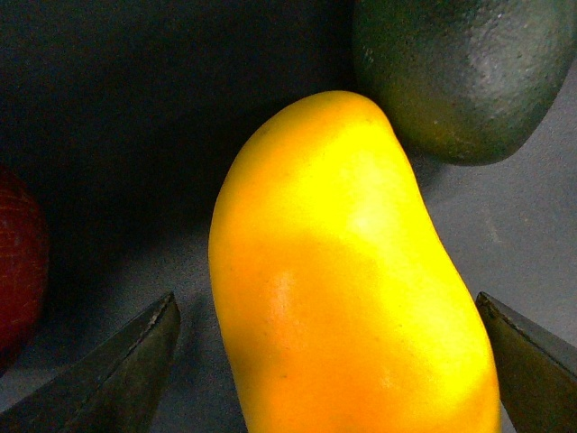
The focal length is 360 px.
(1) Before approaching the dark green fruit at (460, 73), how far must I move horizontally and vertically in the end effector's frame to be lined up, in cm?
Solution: right 3.1 centimetres, up 5.8 centimetres
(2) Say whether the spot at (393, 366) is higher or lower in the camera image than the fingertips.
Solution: lower
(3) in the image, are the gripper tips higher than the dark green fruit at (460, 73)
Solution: no
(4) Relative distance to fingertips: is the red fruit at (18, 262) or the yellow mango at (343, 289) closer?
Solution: the yellow mango
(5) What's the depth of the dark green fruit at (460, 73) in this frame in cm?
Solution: around 8.2 centimetres
